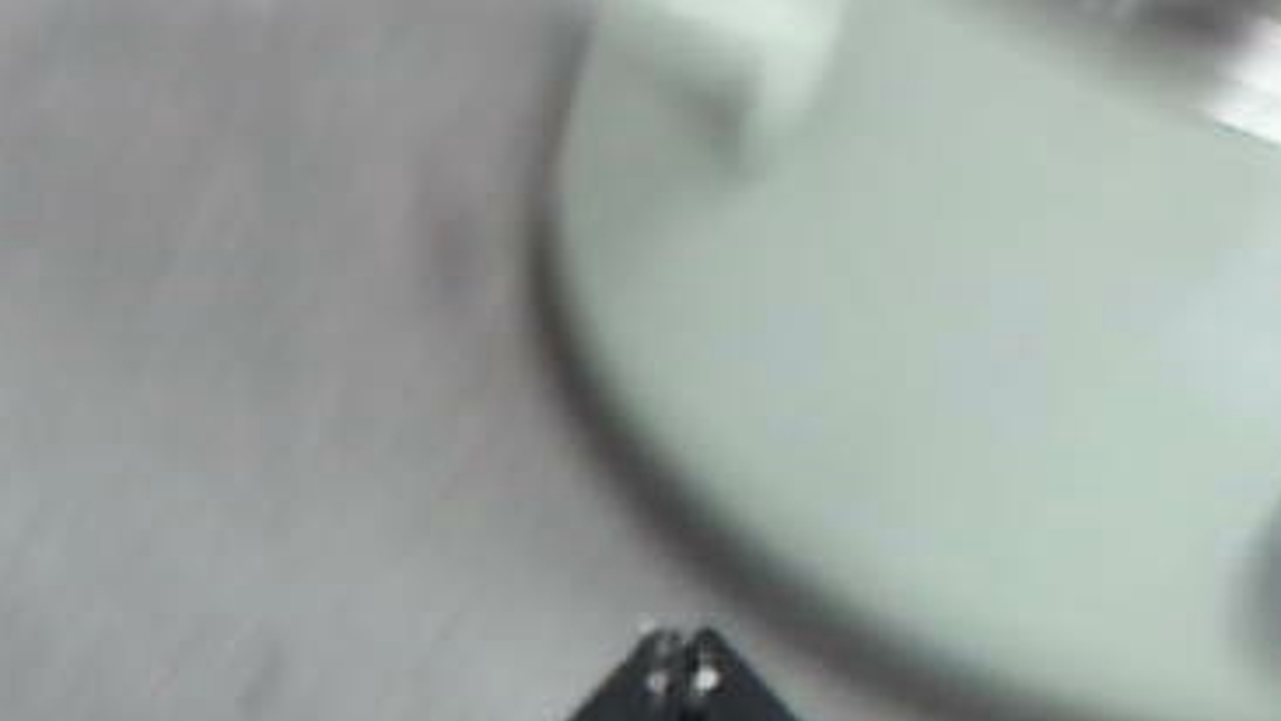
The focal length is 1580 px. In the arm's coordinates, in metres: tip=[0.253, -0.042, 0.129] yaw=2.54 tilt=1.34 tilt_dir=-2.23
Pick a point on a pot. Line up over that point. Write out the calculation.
Pot: pixel (1072, 330)
Spot straight below the gripper: below the image
Error right in the image ≈ 0.064 m
Error up in the image ≈ 0.105 m
Image right, in the arm's axes = (cos(yaw), sin(yaw)) = (cos(2.54), sin(2.54)) = (-0.824, 0.566)
Image up, in the arm's axes = (-sin(yaw), cos(yaw)) = (-0.566, -0.824)
Move = error right × image right + error up × image up = 0.064 × (-0.824, 0.566) + 0.105 × (-0.566, -0.824) = (-0.112, -0.050) m
New position = tip + move = (0.253, -0.042) + (-0.112, -0.050) = (0.141, -0.092) m
Distance to move = √((-0.112)² + (-0.050)²) = 0.123 m
Lined up before moving (within 0.02 m)? 0.123 ≥ 0.02, so no
